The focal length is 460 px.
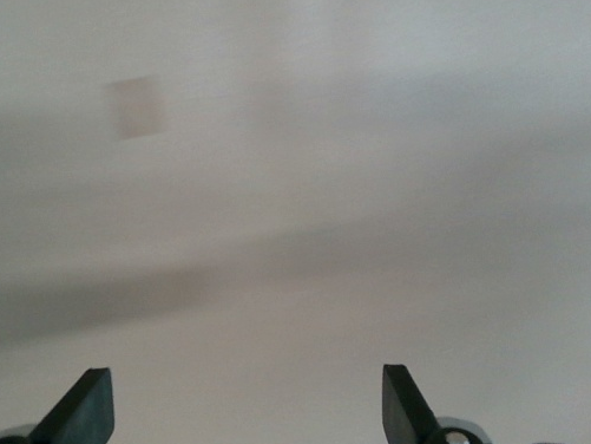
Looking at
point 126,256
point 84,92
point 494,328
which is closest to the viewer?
point 84,92

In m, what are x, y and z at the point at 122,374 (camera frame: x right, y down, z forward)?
(-0.105, 0.092, 0.275)

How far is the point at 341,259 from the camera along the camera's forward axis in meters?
0.304

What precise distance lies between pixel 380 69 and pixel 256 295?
0.523ft

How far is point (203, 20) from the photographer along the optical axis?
235 mm

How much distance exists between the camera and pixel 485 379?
380 millimetres

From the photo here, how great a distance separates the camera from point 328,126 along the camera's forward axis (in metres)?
0.275

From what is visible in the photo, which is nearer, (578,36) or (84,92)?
(84,92)

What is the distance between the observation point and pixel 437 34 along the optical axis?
0.927 ft

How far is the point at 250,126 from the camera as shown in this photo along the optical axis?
0.259 metres

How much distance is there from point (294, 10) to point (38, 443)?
0.229 metres

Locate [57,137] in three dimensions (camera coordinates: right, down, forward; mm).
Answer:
(-122, -43, 227)

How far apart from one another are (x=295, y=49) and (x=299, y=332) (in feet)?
0.588

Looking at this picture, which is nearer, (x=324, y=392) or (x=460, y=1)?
(x=460, y=1)

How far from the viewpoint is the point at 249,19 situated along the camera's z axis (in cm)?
24.3

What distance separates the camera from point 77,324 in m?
0.257

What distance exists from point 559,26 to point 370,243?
19.7cm

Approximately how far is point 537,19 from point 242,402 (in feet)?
1.058

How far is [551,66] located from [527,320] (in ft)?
0.647

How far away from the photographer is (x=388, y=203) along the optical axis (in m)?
0.304

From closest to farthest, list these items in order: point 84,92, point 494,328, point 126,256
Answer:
point 84,92 → point 126,256 → point 494,328

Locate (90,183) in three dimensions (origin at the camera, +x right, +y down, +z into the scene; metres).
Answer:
(-0.110, -0.021, 0.239)

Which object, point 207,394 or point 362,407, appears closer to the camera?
point 207,394
